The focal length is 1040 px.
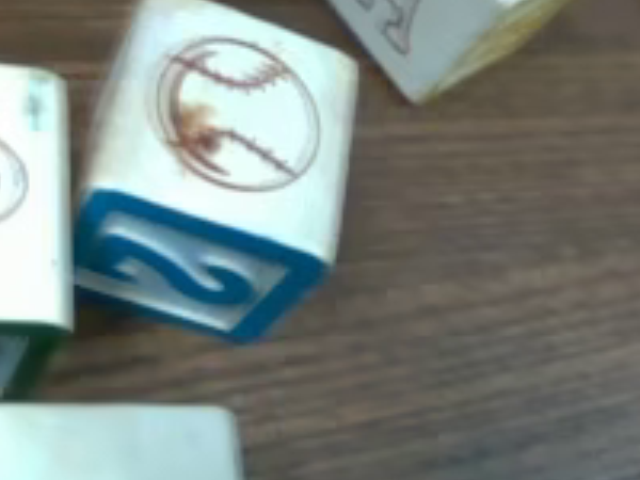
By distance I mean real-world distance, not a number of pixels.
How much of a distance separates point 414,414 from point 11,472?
7.0 cm

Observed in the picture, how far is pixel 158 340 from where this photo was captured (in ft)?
0.463

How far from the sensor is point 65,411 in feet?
0.332

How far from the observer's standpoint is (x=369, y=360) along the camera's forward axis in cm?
15.4

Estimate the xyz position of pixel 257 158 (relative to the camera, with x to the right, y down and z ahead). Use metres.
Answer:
(-0.008, -0.010, 0.123)

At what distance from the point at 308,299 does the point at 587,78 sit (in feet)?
0.260

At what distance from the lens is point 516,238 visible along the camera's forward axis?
175 millimetres

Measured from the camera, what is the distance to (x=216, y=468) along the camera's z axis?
10.6 cm

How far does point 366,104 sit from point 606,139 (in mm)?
49

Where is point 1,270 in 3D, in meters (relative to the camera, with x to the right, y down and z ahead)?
(-0.033, 0.003, 0.105)

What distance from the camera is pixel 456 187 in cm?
17.4

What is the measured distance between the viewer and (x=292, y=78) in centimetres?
13.0

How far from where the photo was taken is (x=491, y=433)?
0.157 m

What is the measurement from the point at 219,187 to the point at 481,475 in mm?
63

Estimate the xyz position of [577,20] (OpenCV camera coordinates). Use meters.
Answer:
(0.050, -0.043, 0.205)

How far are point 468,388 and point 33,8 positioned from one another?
3.45 inches

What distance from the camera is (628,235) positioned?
7.31 inches
